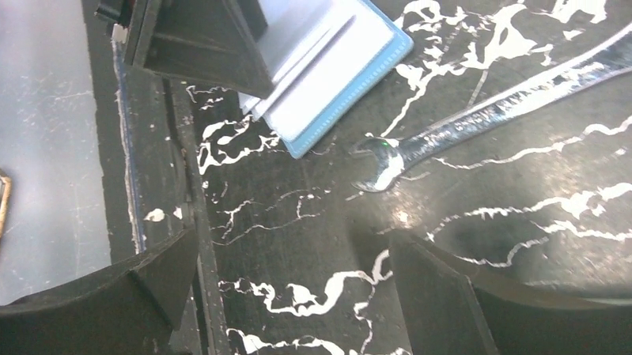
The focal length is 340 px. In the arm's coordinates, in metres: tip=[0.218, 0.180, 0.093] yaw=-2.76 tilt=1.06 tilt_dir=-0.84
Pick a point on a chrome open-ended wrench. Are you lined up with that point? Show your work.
Chrome open-ended wrench: pixel (605, 62)
Going straight down, the gripper lands at: (360, 232)
Error right in the image ≈ 0.125 m
Error up in the image ≈ 0.079 m
Image right, in the arm's axes = (cos(yaw), sin(yaw)) = (cos(-2.76), sin(-2.76)) = (-0.928, -0.372)
Image up, in the arm's axes = (-sin(yaw), cos(yaw)) = (0.372, -0.928)
Move = error right · image right + error up · image up = 0.125 · (-0.928, -0.372) + 0.079 · (0.372, -0.928) = (-0.087, -0.120) m
New position = tip + move = (0.218, 0.180) + (-0.087, -0.120) = (0.131, 0.060) m
Distance to move = √((-0.087)² + (-0.120)²) = 0.148 m
Lined up (within 0.02 m)? 0.148 ≥ 0.02, so no
